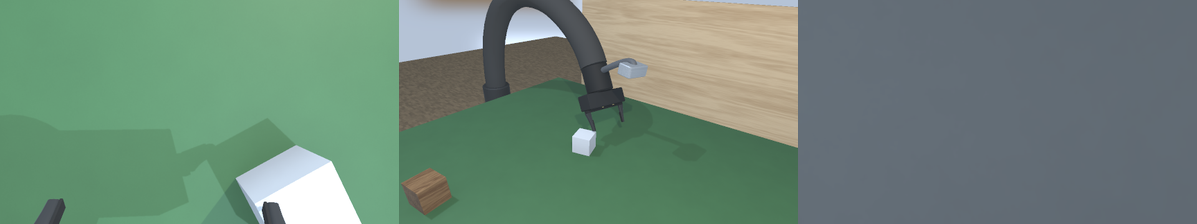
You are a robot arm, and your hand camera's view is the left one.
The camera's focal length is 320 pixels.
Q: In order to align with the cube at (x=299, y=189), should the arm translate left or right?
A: right
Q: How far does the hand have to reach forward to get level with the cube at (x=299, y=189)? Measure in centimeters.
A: 0.7 cm
